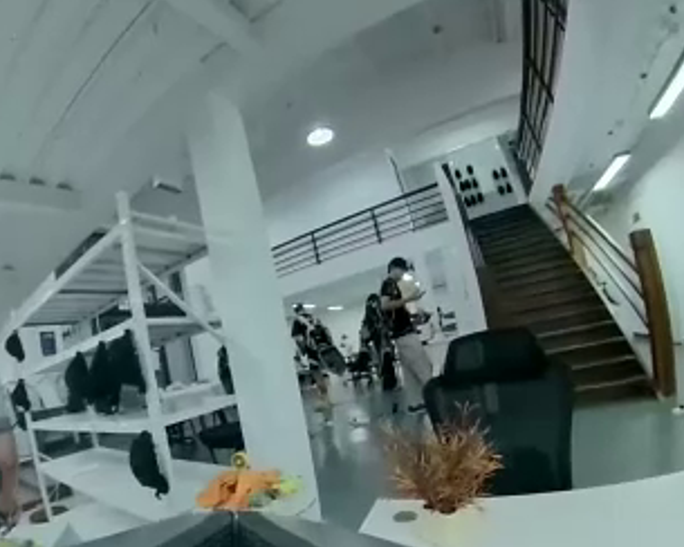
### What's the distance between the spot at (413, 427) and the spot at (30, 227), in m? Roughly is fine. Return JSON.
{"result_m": 3.93}

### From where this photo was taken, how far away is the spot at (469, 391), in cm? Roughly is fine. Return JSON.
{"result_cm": 107}

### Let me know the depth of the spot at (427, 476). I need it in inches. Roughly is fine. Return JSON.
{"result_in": 21}

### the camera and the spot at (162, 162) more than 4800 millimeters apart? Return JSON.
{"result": false}

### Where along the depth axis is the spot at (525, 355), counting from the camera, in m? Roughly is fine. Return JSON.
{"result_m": 1.08}

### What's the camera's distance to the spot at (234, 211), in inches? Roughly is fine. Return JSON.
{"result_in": 62}

